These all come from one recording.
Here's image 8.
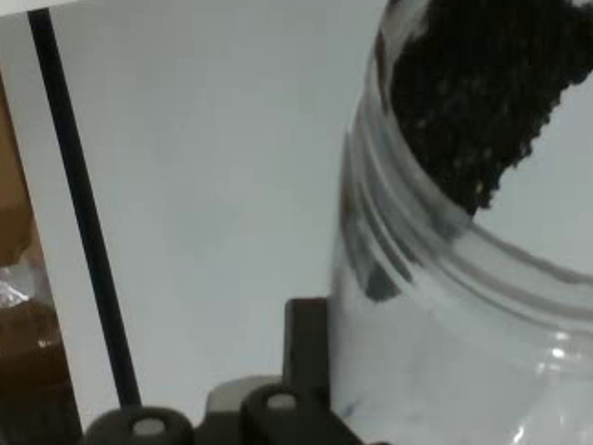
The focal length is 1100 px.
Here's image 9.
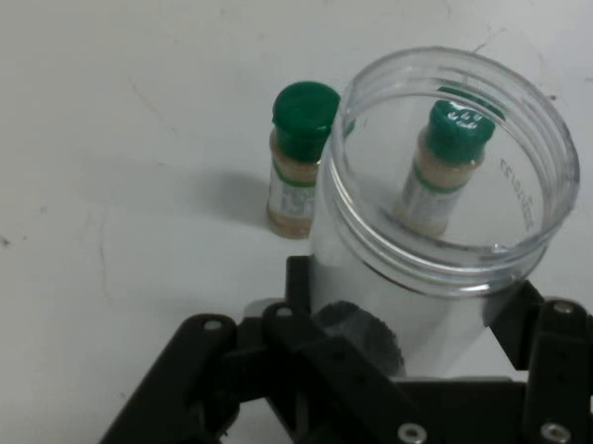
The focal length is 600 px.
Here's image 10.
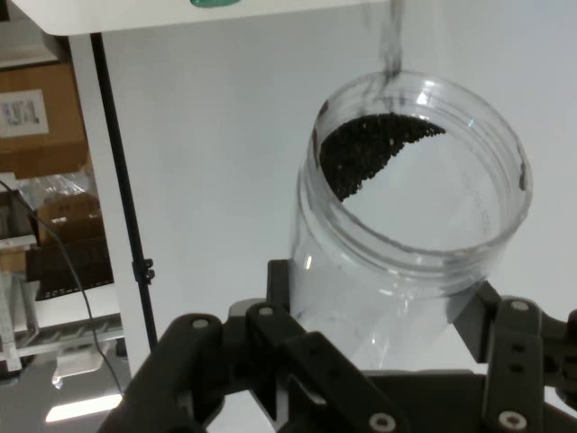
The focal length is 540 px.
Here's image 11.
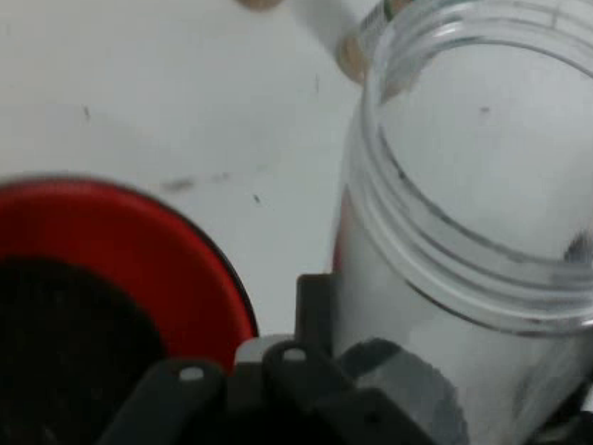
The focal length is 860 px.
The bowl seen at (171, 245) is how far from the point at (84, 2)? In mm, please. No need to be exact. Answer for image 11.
161mm

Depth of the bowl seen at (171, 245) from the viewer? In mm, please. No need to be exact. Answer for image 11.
377mm

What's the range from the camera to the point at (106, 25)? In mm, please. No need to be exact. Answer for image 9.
459mm

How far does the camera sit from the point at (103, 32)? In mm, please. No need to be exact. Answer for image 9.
455mm

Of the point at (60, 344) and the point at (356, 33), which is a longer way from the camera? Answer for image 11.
the point at (356, 33)

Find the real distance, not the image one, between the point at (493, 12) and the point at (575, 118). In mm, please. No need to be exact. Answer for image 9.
120mm

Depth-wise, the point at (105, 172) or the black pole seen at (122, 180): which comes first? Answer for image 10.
the black pole seen at (122, 180)

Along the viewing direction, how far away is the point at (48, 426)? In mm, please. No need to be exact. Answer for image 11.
346mm

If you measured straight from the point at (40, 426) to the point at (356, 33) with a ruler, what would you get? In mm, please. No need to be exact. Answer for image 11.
285mm

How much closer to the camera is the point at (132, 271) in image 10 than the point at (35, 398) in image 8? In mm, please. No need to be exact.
684mm

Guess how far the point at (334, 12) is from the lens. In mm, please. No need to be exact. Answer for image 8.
1083mm

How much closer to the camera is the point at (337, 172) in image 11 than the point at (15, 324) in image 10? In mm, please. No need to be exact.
2804mm

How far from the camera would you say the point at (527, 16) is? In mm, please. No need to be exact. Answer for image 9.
503mm

